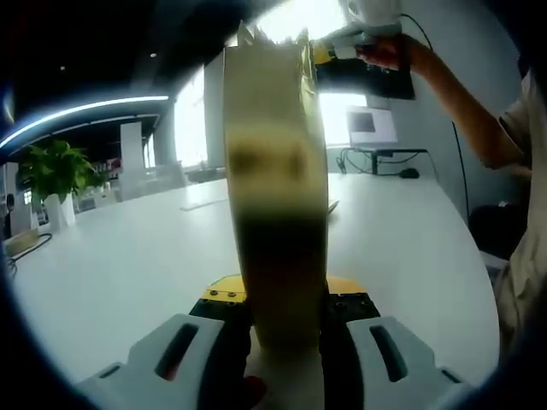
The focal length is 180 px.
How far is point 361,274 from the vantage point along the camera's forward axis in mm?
145

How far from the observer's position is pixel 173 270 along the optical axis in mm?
171

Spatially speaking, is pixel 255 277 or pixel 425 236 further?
pixel 425 236

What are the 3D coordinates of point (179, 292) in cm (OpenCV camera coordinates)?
(-9.4, 8.7, 13.3)

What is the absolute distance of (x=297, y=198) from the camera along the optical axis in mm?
63

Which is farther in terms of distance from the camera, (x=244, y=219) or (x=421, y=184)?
(x=421, y=184)

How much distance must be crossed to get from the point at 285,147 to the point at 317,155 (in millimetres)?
11

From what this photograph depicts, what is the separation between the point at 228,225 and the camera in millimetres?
320

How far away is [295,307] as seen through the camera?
73mm

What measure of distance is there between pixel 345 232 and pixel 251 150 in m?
0.220

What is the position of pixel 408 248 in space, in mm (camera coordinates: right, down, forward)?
(151, 58, 167)

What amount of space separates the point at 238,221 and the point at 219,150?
2.570 meters

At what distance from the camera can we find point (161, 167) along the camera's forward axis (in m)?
0.944

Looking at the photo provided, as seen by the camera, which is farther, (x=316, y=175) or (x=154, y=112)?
(x=154, y=112)

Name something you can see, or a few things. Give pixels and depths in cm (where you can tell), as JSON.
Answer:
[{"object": "monitor", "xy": [369, 127]}, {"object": "potted plant", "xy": [56, 174]}, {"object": "tan mask box", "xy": [274, 184], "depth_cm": 6.3}, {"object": "white counter", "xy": [129, 265]}]

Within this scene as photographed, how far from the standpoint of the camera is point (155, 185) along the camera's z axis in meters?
0.909

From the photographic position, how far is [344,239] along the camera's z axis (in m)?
0.222
